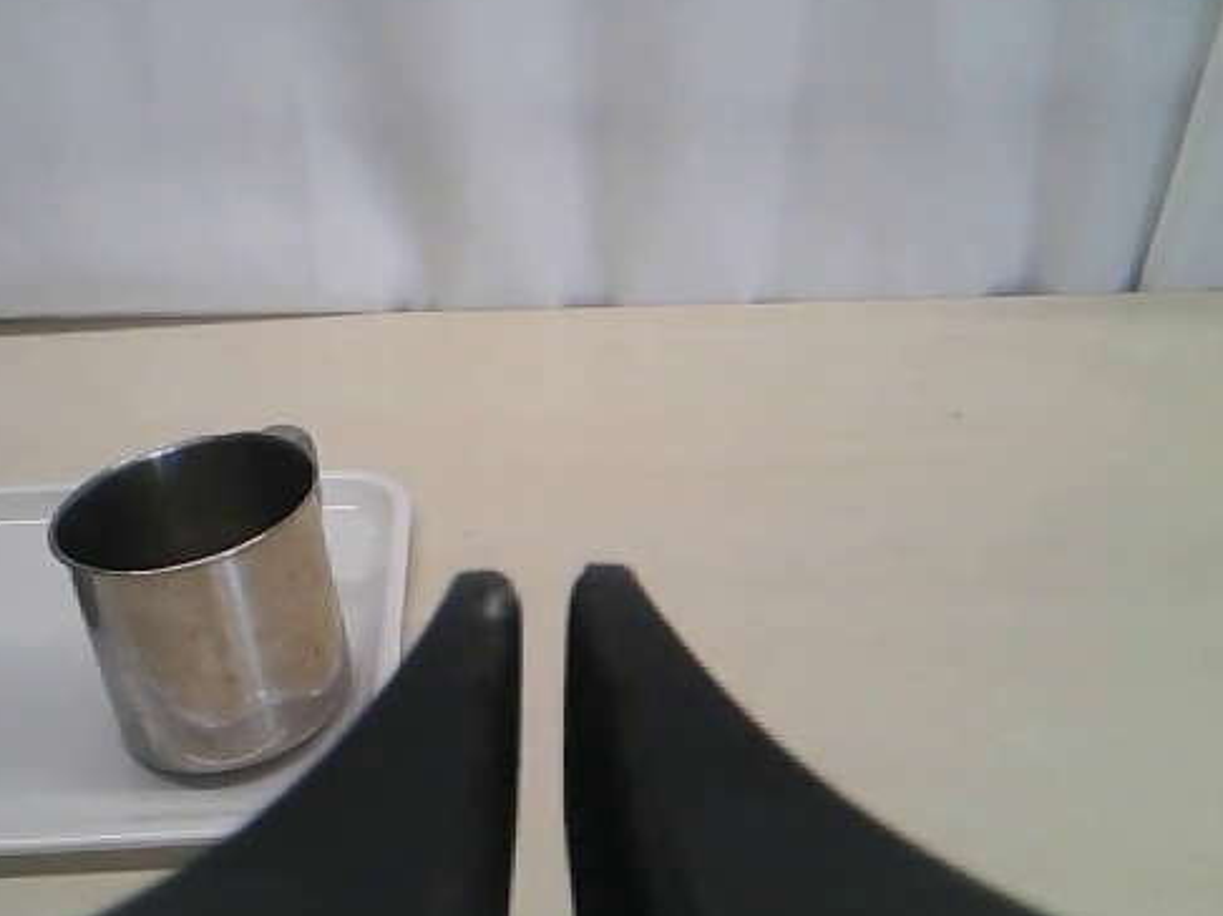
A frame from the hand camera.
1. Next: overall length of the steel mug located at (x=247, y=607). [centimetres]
10.6
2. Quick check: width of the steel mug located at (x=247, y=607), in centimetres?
7.2
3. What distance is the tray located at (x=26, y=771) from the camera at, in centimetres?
40.1
